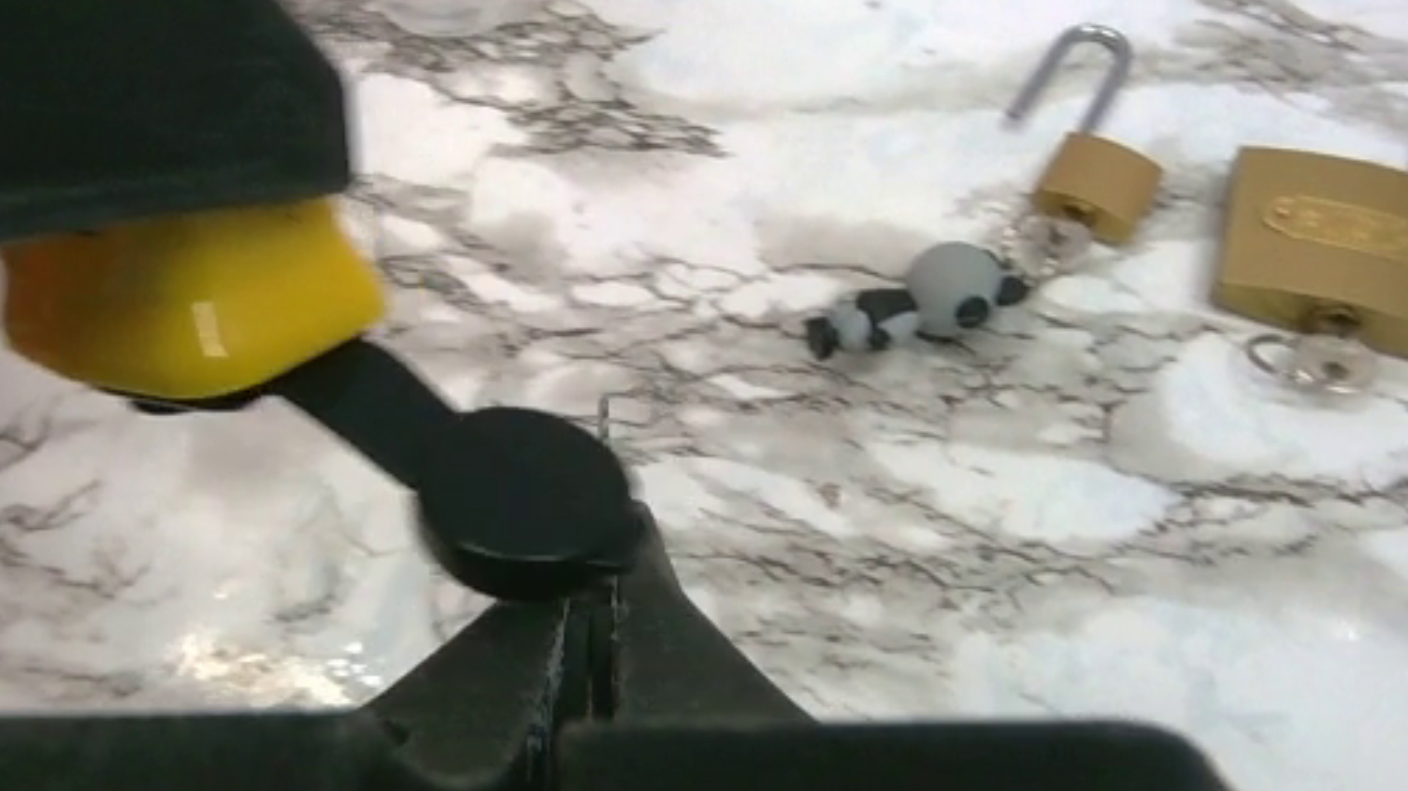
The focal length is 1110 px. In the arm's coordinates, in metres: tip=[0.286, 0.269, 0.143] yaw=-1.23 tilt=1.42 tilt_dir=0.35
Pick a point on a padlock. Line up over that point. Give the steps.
Padlock: pixel (1361, 251)
Where the gripper would land: (605, 536)
Gap right in the picture ≈ 0.189 m
Gap up in the picture ≈ 0.122 m
Picture right, in the arm's axes = (cos(yaw), sin(yaw)) = (cos(-1.23), sin(-1.23)) = (0.334, -0.942)
Picture up, in the arm's axes = (-sin(yaw), cos(yaw)) = (0.942, 0.334)
Move = gap right × picture right + gap up × picture up = 0.189 × (0.334, -0.942) + 0.122 × (0.942, 0.334) = (0.178, -0.137) m
Target = tip + move = (0.286, 0.269) + (0.178, -0.137) = (0.464, 0.132) m
Distance to move = √(0.178² + (-0.137)²) = 0.225 m
Lined up before the move (within 0.02 m)? 0.225 ≥ 0.02, so no
